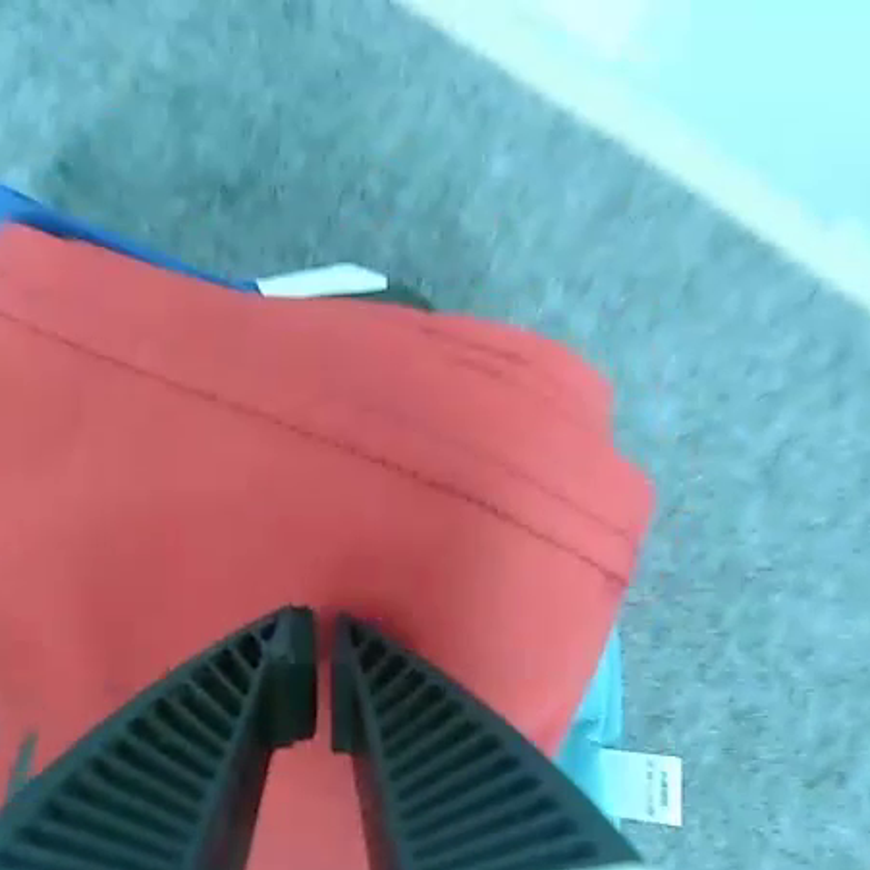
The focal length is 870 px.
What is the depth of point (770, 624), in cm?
25.1
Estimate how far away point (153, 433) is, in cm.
15.7
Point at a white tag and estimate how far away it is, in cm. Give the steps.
Position in the image: (641, 780)
Opposite edges: (604, 783), (681, 792)
Size in pixels = sqrt((681 - 604)**2 + (792 - 783)**2) = 78 px
Actual size ~ 1.7 cm
Depth = focal length * actual size / size in pixels = 870 * 1.7 / 78 = 19.0 cm
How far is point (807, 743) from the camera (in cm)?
24.9
